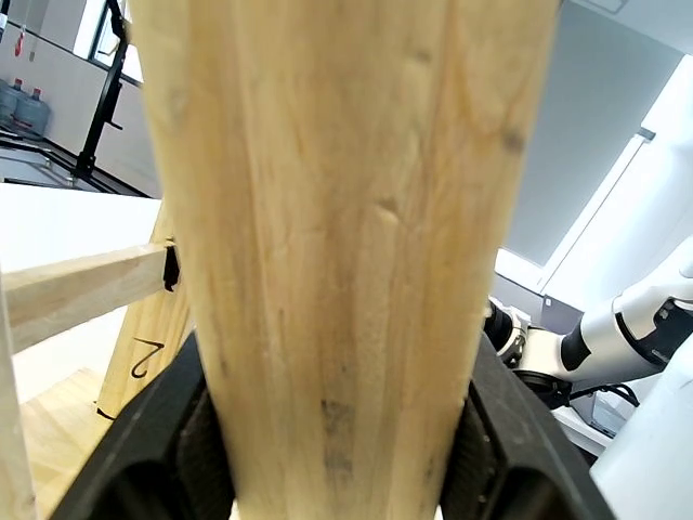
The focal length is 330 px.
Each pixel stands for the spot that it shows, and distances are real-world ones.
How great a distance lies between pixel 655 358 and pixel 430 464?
350 mm

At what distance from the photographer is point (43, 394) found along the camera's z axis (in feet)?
0.74

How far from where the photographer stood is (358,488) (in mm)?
63

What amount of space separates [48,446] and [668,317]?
0.47 m

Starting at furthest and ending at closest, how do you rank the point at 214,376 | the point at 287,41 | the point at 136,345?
the point at 136,345
the point at 214,376
the point at 287,41

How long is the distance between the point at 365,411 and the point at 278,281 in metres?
0.03

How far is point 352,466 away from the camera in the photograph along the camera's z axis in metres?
0.06

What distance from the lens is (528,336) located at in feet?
1.24

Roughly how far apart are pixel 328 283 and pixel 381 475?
0.04 m

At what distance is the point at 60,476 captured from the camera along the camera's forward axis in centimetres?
18.7

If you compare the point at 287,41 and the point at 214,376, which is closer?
the point at 287,41

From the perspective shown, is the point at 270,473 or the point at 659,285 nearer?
the point at 270,473

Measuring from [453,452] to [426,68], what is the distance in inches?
2.49

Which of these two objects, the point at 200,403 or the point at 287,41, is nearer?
the point at 287,41

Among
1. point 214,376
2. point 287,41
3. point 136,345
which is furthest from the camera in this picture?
point 136,345

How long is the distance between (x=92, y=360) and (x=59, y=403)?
2.00 inches

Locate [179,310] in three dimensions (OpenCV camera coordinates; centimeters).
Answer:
(-12.0, 1.9, 23.8)

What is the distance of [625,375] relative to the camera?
32.2 cm

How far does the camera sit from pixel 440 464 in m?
0.06

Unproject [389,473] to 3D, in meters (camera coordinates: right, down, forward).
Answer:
(0.008, 0.036, 0.062)

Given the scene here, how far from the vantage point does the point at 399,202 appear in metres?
0.04

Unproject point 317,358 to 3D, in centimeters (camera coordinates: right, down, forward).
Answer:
(-0.5, 1.2, 5.3)

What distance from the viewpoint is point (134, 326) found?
239mm
